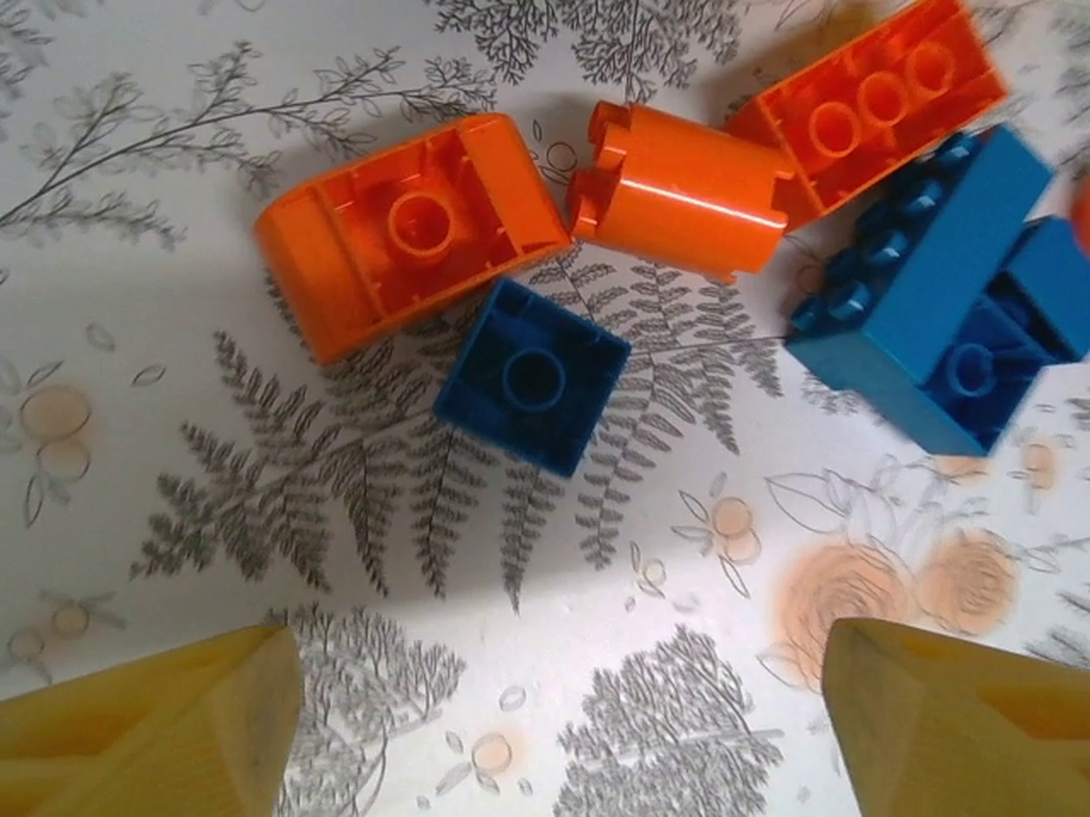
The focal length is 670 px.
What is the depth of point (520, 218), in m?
0.139
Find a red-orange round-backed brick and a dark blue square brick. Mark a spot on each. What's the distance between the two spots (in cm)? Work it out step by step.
Red-orange round-backed brick: pixel (690, 188), depth: about 13.7 cm
Dark blue square brick: pixel (530, 377), depth: about 14.0 cm
Difference in the image plane: about 5.1 cm
Depth difference = 14.0 - 13.7 = 0.3 cm
Straight-line distance = sqrt(difference in the image plane^2 + depth difference^2) = sqrt(5.1^2 + 0.3^2) = 5.1 cm
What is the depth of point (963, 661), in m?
0.075
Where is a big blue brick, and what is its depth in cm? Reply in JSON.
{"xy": [929, 256], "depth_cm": 14.8}
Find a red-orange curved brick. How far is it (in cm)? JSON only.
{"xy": [409, 230], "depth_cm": 13.7}
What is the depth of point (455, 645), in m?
0.154
